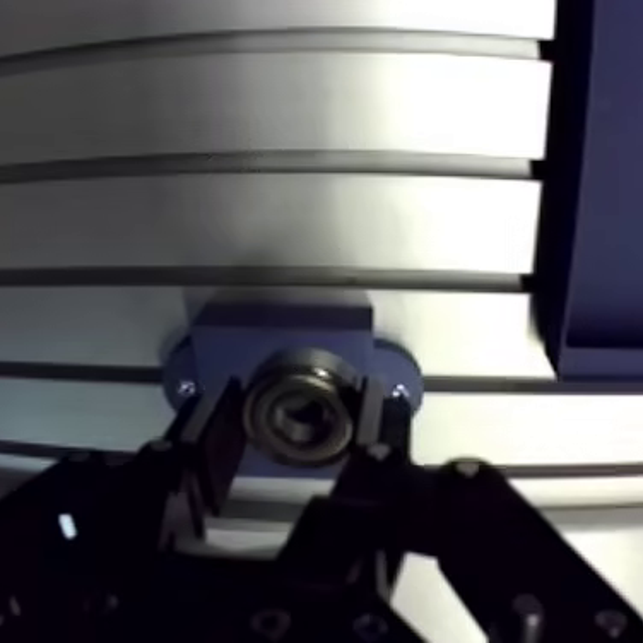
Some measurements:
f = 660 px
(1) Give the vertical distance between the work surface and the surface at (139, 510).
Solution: 175 mm
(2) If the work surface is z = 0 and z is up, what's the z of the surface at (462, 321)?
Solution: 0 mm
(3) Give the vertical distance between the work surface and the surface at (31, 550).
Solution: 182 mm
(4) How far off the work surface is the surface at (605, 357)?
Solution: 28 mm
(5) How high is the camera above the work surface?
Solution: 261 mm
